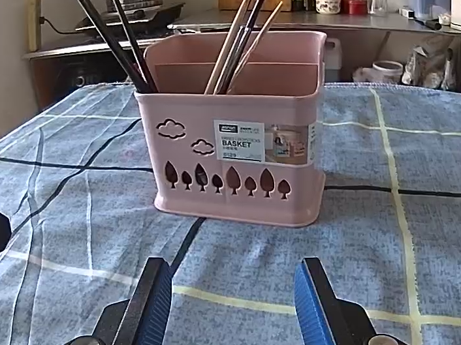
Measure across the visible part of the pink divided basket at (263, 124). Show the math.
Real size ≈ 13.9 cm
Opposite edges: (144, 127), (317, 128)
Size in pixels = √((317 - 144)² + (128 - 127)²) = 173 px
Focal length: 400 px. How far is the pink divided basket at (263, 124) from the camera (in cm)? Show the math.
Depth = focal length · real size / size in pixels = 400 · 13.9 / 173 = 32.1 cm
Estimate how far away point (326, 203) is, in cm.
34.7
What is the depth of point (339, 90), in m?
0.599
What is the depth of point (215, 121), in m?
0.303
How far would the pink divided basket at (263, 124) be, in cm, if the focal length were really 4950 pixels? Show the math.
Depth = focal length · real size / size in pixels = 4950 · 13.9 / 173 = 397.7 cm
